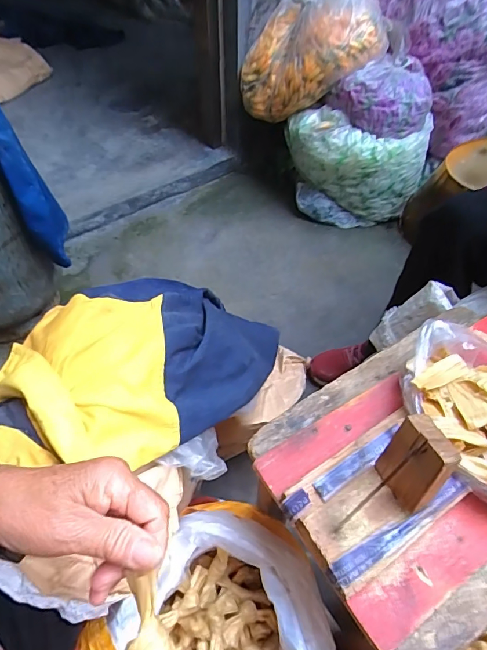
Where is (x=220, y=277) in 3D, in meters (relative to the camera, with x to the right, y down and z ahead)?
(-0.065, -0.132, 1.151)

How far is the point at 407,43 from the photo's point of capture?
3.921 feet

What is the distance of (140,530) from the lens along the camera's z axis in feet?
0.851

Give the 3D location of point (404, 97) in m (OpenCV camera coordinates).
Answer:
(0.430, -0.607, 1.114)

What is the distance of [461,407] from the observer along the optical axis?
1.222 ft

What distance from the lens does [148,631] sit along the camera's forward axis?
251 millimetres

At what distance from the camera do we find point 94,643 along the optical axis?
1.475 ft

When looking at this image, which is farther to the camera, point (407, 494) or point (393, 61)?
point (393, 61)

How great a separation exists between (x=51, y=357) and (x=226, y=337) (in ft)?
0.747

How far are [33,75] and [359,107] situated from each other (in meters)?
1.421

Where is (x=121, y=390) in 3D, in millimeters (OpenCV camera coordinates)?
(-130, 70, 444)

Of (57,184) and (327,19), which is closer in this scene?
(327,19)

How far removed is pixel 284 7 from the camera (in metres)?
1.218

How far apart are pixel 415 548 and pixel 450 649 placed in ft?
0.220

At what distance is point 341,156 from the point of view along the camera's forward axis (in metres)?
1.176

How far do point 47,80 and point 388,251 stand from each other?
1.587m

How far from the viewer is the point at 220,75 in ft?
4.569

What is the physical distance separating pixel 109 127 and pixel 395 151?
105.2 centimetres

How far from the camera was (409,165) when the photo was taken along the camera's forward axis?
1.194 metres

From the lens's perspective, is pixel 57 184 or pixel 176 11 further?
pixel 176 11

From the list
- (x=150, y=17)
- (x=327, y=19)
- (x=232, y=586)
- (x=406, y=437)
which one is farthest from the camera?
(x=150, y=17)

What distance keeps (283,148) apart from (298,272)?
491 millimetres

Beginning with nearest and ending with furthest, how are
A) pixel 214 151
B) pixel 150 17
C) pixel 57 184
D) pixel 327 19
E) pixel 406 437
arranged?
pixel 406 437
pixel 327 19
pixel 57 184
pixel 214 151
pixel 150 17
